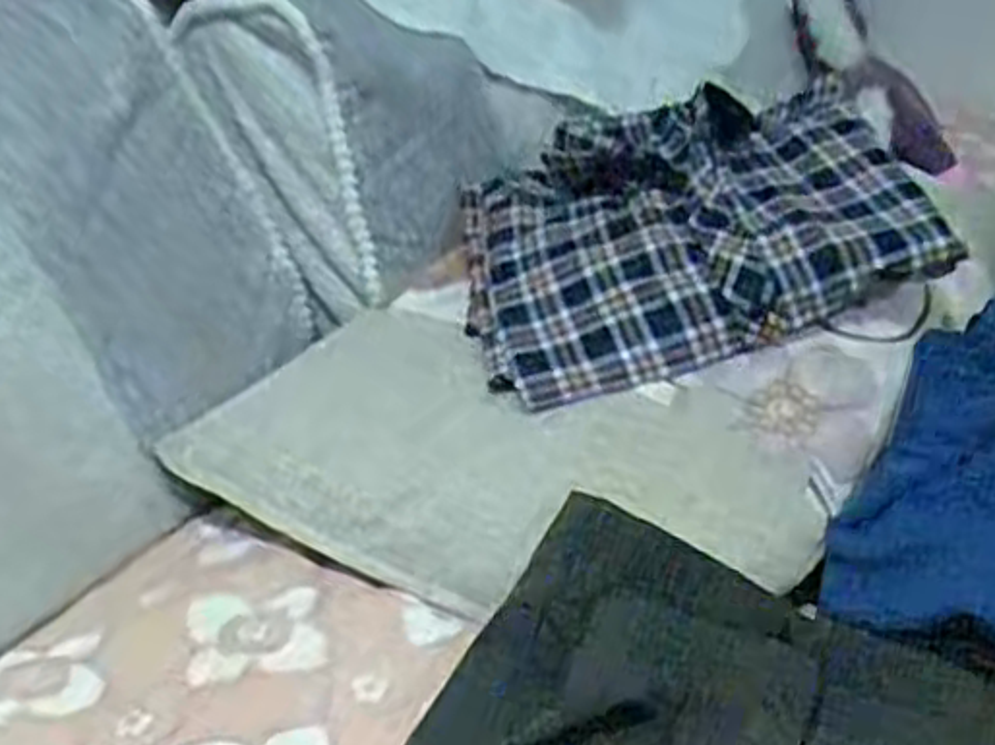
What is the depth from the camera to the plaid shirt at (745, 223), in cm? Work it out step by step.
Edges: (464, 327), (910, 172)
True span parallel to the image plane ≈ 31.5 cm
Span in the image = √((910 - 464)² + (327 - 172)²) = 472 px
Focal length ≈ 1180 px
Depth = focal length × true span / span in the image = 1180 × 31.5 / 472 = 78.8 cm
